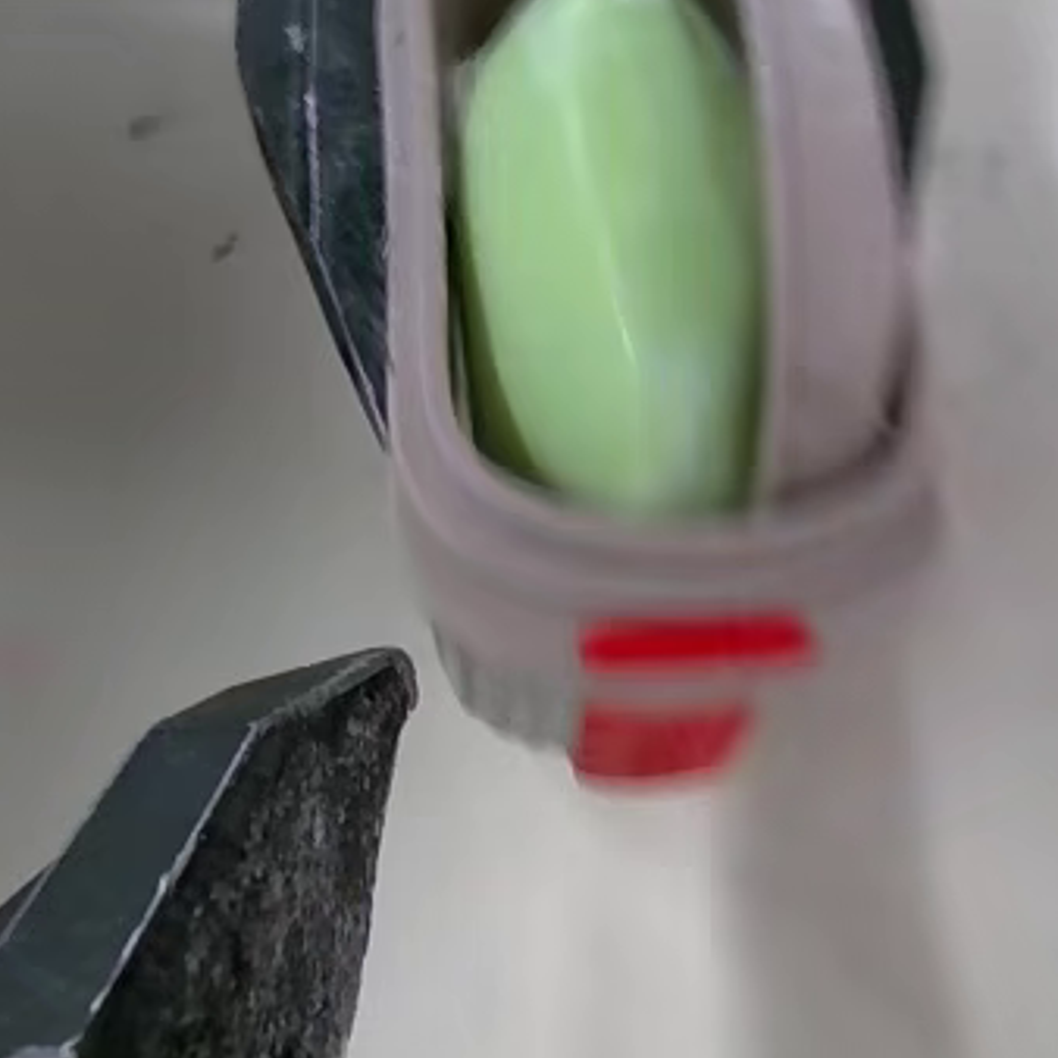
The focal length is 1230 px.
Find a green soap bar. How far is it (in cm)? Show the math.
Pixel: (608, 170)
Edges: (461, 233), (759, 233)
Span in the image = 759 - 461 = 298 px
Real span: about 2.3 cm
Distance = focal length * real span / span in the image = 1230 * 2.3 / 298 = 9.5 cm
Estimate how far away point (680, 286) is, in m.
0.088
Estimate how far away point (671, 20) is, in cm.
9.4
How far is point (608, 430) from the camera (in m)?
0.087
